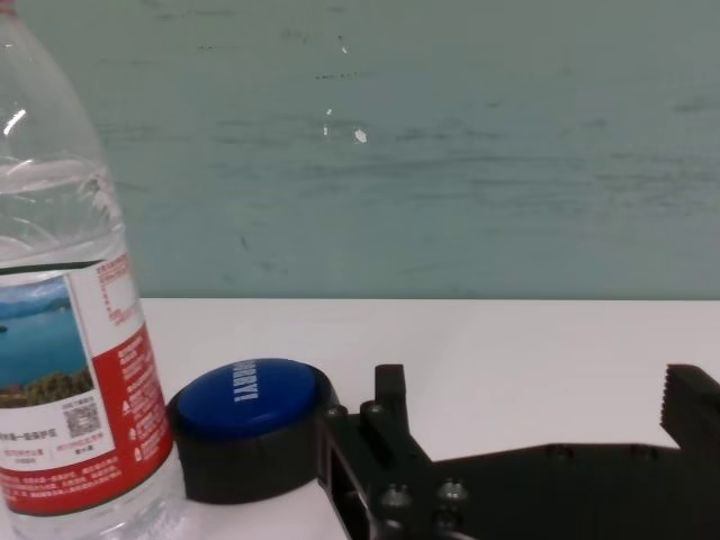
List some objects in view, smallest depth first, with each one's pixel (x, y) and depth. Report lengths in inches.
- clear plastic water bottle: [87, 451]; 9.3 in
- blue push button: [246, 398]; 12.0 in

